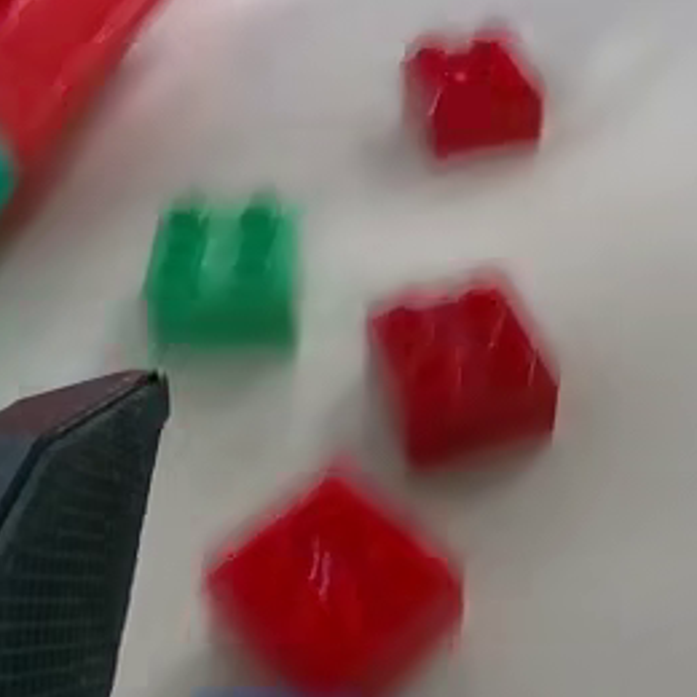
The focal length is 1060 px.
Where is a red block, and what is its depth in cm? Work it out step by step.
Position in the image: (336, 596)
Opposite edges: (268, 524), (412, 668)
Size in the image = √((412 - 268)² + (668 - 524)²) = 204 px
Actual size ≈ 3.4 cm
Depth = focal length · actual size / size in the image = 1060 · 3.4 / 204 = 17.7 cm
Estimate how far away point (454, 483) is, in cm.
20.9
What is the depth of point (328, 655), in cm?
16.6
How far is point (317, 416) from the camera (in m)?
0.223
